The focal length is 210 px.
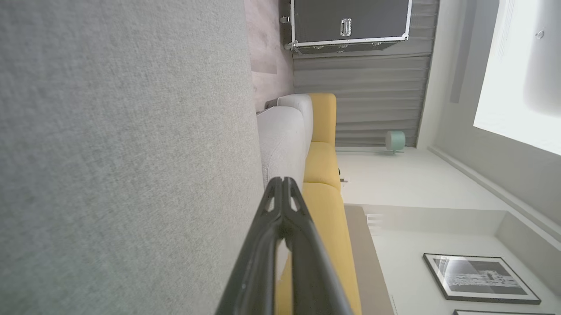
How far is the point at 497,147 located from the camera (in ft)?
7.212

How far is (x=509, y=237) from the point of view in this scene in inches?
68.74

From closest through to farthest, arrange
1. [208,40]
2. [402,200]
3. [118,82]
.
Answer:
1. [118,82]
2. [208,40]
3. [402,200]

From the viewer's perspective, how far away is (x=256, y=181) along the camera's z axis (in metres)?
0.359

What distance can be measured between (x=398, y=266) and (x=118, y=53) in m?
2.031

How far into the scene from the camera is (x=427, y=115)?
3257 mm

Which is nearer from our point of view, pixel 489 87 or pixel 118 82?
pixel 118 82

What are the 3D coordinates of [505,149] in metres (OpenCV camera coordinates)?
(2.312, -0.176, 2.093)

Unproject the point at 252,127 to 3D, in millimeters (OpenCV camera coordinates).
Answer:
(-44, -64, 342)

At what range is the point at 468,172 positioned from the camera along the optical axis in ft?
8.032

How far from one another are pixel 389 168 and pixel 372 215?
1106mm

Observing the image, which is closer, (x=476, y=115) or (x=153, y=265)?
(x=153, y=265)

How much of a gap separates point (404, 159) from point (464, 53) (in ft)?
5.100

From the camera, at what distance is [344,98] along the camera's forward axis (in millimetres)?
3387

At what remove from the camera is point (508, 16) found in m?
2.060

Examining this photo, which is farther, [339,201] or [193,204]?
[339,201]

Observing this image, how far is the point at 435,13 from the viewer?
2778mm

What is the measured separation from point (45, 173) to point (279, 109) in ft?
4.586

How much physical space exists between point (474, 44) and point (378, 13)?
5.014ft

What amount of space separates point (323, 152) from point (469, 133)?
6.293ft

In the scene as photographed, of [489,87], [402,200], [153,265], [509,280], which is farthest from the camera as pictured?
[489,87]

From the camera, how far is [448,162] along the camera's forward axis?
283.6 centimetres

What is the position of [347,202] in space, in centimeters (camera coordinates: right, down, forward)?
(63.8, 34.0, 203.1)
